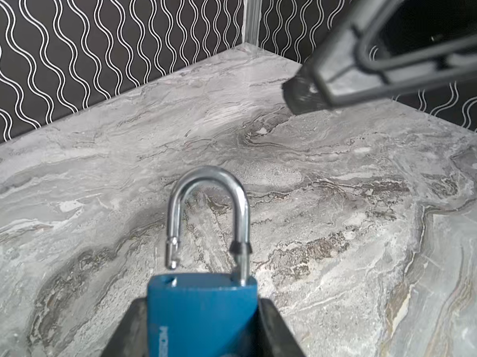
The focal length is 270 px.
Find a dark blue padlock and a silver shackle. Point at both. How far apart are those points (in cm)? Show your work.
Dark blue padlock: at (202, 306), depth ≈ 8.5 cm
Silver shackle: at (186, 183), depth ≈ 9.8 cm
Gap across the image ≈ 3.7 cm
Depth gap = 9.8 - 8.5 = 1.3 cm
Straight-line distance = sqrt(gap across the image^2 + depth gap^2) = sqrt(3.7^2 + 1.3^2) = 3.9 cm
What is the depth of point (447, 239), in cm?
35.2
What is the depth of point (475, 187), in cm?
41.2
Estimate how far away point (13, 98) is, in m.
0.520
